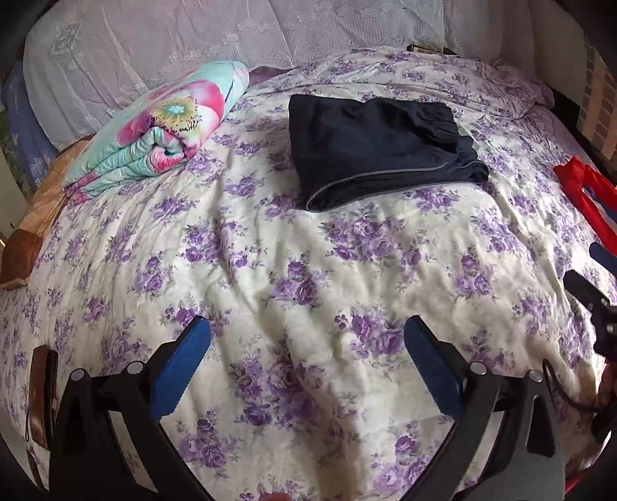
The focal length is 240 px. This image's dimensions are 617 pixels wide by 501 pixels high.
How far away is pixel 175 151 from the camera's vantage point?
32.5cm

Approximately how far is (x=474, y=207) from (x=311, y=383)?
0.788 feet

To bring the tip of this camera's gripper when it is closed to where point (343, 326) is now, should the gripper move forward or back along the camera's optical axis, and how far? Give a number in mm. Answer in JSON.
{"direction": "forward", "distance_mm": 32}

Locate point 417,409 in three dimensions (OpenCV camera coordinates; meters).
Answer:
(0.073, 0.103, 0.119)

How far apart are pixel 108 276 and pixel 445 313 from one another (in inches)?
13.94

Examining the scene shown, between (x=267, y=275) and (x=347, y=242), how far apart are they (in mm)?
78

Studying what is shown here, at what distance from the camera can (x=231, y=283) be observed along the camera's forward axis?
0.20 meters

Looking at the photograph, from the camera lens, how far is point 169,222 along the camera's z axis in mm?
244

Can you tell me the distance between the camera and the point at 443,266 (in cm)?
18.2

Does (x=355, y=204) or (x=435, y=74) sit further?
(x=435, y=74)

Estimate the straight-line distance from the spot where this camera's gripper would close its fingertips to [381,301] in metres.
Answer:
0.07

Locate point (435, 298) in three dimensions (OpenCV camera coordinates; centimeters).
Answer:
(10.3, 3.6, 16.7)

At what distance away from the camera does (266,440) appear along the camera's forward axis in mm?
122

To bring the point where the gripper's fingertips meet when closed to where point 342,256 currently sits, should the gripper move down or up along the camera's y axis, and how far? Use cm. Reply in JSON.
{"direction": "up", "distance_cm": 3.2}

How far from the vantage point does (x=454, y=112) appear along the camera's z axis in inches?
14.68

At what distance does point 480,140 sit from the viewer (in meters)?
0.31

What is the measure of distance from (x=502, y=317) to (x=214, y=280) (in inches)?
10.09

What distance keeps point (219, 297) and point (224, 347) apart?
47 millimetres

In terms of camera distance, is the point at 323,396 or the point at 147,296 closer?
the point at 323,396

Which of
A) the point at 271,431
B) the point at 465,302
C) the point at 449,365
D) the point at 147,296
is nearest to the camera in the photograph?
the point at 449,365

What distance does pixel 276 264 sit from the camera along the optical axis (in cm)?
21.0

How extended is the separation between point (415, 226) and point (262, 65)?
2.173 ft

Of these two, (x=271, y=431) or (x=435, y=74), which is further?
(x=435, y=74)

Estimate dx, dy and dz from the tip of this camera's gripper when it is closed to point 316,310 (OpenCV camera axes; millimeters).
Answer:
(7, 9, 46)

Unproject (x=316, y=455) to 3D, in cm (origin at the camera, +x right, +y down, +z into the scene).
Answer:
(0.6, 13.0, 11.2)

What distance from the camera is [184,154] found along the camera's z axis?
33.9cm

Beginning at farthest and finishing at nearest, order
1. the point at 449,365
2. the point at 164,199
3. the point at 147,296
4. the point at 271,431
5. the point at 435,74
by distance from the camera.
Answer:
the point at 435,74 > the point at 164,199 > the point at 147,296 > the point at 271,431 > the point at 449,365
